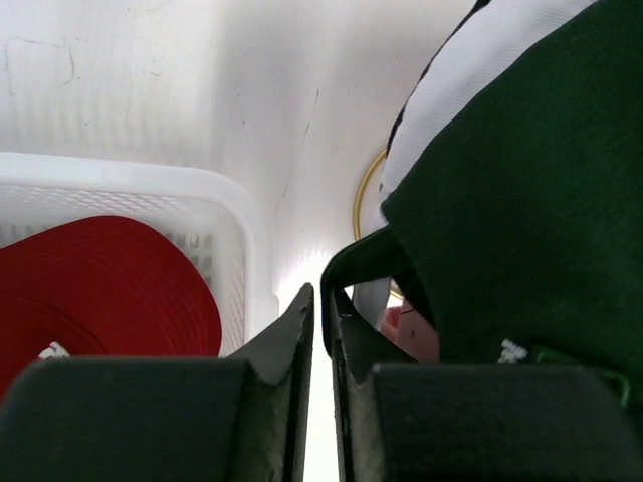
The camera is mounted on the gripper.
Question: how far left or right do the fingers have to go to be in line with the red hat at pixel (98, 285)
Report lengths in centimeters. Tell me briefly.
Answer: Probably 13.2 centimetres to the left.

Question: How big is the gap between the gripper tips and the white logo at pixel (512, 353), in centimeters? Tell me briefly.
Answer: 7.9 centimetres away.

Question: What's the distance to the red hat at pixel (98, 285) from the camera position, in centimeters? Answer in a sentence.
Answer: It's 23.8 centimetres away.

Question: Along the viewing direction, how far away is the green fabric at pixel (514, 216), in centimeters? Tell me briefly.
Answer: Looks like 8.3 centimetres.

